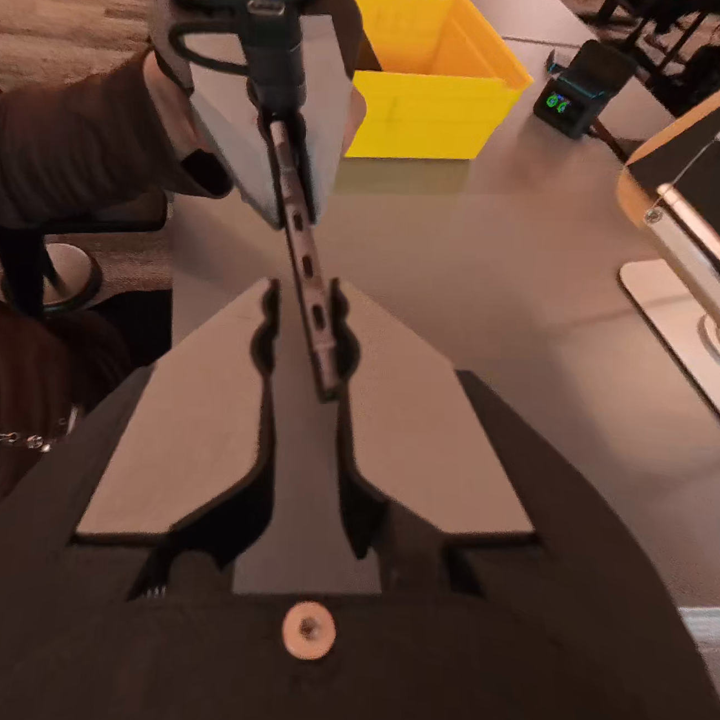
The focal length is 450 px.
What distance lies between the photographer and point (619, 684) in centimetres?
5.3

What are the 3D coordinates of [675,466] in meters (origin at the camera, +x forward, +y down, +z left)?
(0.397, 0.079, -0.242)

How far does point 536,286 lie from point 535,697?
17.74 inches

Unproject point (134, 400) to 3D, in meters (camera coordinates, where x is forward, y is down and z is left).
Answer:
(0.082, 0.007, 0.045)

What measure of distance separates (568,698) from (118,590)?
5.2 cm

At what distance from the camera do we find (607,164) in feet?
2.03

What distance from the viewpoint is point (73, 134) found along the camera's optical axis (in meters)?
0.28

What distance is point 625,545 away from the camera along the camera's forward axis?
0.232 feet

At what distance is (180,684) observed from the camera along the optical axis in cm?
4.7

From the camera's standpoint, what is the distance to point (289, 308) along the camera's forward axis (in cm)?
36.8

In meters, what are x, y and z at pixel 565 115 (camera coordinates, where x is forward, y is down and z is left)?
(0.616, -0.338, -0.270)

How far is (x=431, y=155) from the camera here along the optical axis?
0.51 meters

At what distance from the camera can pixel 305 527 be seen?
0.956ft

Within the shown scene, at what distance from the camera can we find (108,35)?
1.73 meters
